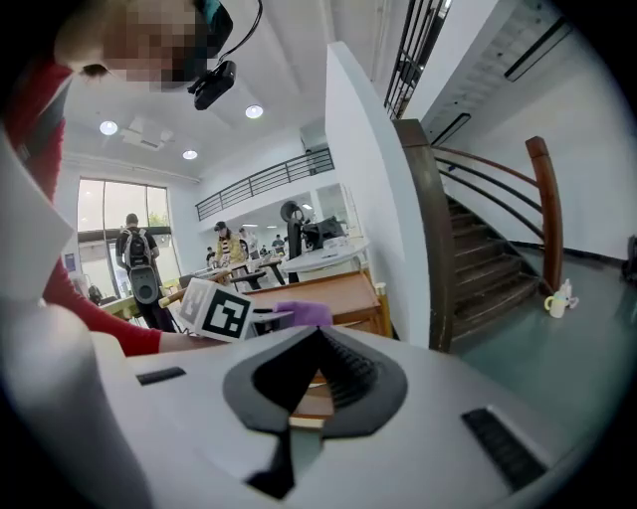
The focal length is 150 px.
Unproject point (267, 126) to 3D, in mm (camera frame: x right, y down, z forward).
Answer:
(-1880, -4459, 4185)

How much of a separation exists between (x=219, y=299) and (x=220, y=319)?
0.024 meters

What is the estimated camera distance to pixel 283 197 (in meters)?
4.570

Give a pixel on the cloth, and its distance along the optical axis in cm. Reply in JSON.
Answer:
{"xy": [305, 312], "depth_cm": 30.5}

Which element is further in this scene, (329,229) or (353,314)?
(329,229)

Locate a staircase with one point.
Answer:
[487, 259]

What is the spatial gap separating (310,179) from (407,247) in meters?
4.506

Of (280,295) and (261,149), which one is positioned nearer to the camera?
(280,295)

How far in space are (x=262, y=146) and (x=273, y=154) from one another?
0.580 metres

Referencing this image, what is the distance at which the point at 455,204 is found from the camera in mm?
1552

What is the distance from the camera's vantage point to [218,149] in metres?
4.413

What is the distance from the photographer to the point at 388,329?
320 millimetres

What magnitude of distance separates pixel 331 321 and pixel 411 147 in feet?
2.342

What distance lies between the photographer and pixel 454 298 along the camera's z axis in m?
0.551

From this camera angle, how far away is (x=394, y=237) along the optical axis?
643 millimetres

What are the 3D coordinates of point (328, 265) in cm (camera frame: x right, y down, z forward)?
(3.3, 5.1, 62.3)

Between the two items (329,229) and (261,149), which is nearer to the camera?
(329,229)

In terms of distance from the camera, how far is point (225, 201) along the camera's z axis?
490.8 cm

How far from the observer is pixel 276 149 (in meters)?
4.437
